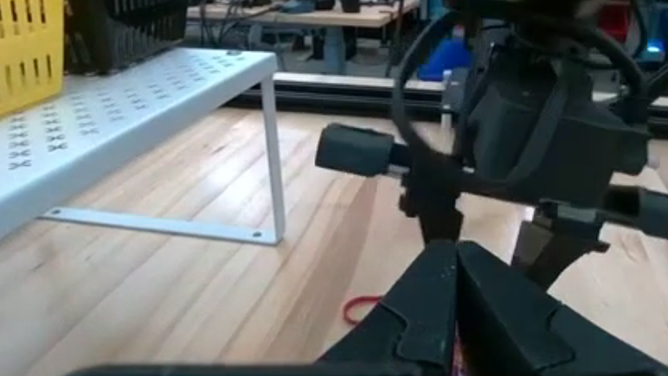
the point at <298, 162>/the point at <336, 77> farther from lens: the point at <336, 77>
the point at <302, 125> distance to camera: 0.619 meters
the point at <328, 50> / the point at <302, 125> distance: 1.646 meters
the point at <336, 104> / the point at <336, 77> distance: 0.148 meters
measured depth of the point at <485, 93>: 0.213 meters
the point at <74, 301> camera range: 0.345 meters
